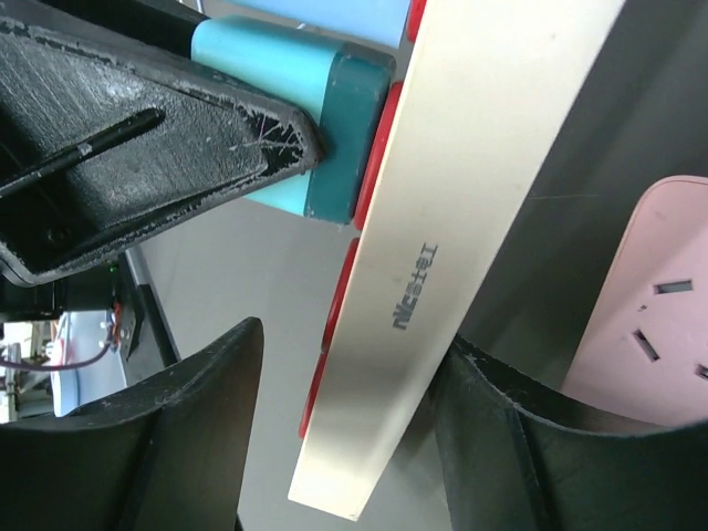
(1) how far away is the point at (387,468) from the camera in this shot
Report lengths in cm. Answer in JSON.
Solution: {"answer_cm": 19}
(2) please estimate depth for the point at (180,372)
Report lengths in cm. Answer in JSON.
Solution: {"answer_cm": 9}
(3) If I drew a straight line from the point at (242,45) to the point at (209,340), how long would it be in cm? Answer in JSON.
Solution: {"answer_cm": 29}
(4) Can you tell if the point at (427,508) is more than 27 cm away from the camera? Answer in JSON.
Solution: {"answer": false}
